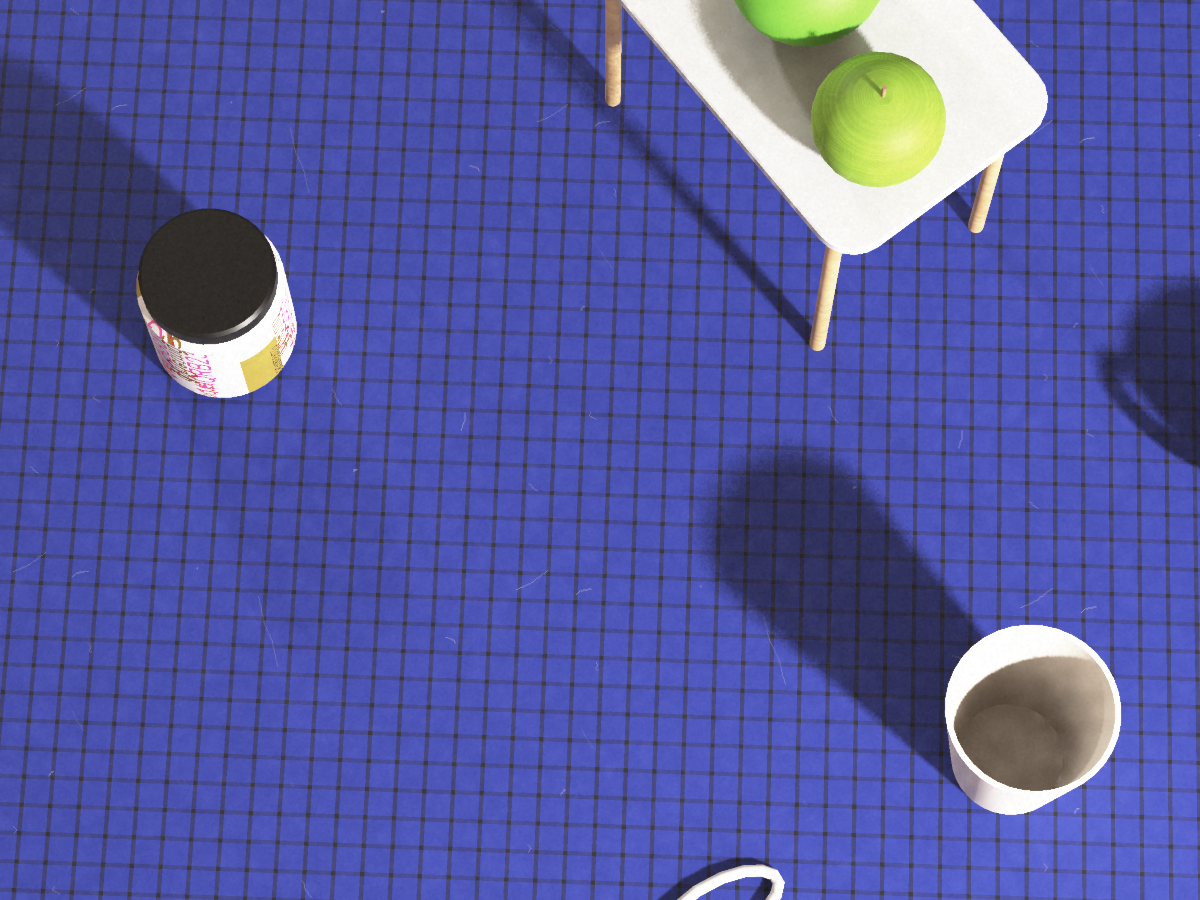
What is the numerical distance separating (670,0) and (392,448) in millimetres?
315

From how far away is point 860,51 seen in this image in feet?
6.121

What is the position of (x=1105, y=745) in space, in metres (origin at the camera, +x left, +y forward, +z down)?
(-0.263, 1.855, 0.154)

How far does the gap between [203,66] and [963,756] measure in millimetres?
617

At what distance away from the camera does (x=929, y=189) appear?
6.046ft

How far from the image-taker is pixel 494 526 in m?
2.001

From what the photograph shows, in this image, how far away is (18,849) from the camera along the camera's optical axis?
6.388 feet

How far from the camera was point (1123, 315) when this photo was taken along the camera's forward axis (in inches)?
80.23

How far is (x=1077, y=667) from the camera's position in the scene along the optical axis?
188.4 centimetres

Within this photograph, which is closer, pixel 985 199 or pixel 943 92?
pixel 943 92

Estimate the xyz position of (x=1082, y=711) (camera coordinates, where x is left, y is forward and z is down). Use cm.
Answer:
(-25.9, 191.0, 14.0)

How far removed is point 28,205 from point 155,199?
2.89 inches

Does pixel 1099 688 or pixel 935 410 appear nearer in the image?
pixel 1099 688

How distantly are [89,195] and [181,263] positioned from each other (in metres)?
0.146

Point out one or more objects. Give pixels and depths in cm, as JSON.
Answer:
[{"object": "jar", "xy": [216, 303], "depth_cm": 193.2}]

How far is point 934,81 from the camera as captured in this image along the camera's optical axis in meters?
1.861

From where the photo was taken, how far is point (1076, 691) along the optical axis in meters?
1.905
